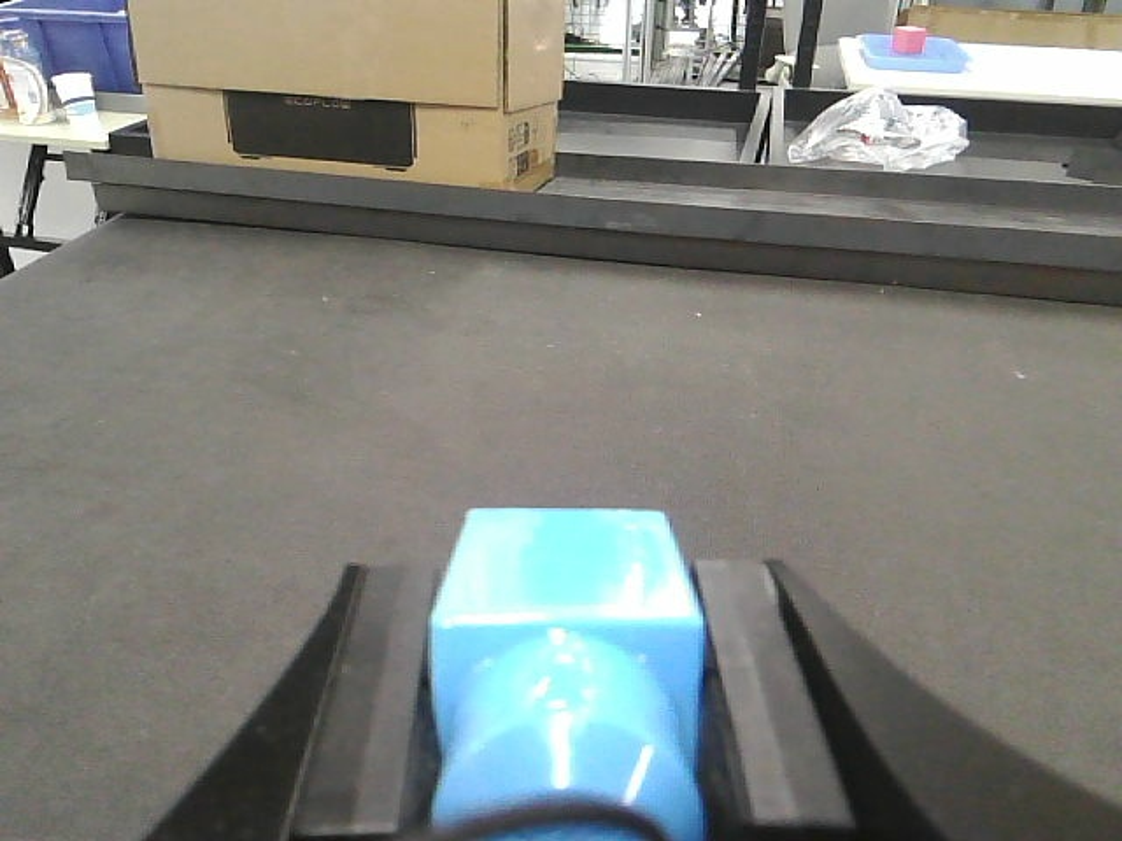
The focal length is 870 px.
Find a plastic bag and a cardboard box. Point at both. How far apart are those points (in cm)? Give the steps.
Plastic bag: pixel (870, 127), depth ~ 168.7 cm
Cardboard box: pixel (439, 91), depth ~ 100.2 cm
Gap across the image ~ 75.7 cm
Depth gap = 168.7 - 100.2 = 68.5 cm
Total distance = sqrt(gap across the image**2 + depth gap**2) = sqrt(75.7**2 + 68.5**2) = 102.1 cm
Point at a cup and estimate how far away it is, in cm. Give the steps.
Position in the image: (76, 86)
Opposite edges: (70, 72), (81, 129)
Apparent size = sqrt((81 - 70)**2 + (129 - 72)**2) = 58 px
Physical size ~ 11.8 cm
Distance from the camera = focal length * physical size / apparent size = 870 * 11.8 / 58 = 177.0 cm
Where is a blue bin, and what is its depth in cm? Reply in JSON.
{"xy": [79, 35], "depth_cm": 175.7}
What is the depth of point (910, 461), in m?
0.709
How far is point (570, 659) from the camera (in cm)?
9.2
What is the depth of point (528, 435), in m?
0.735
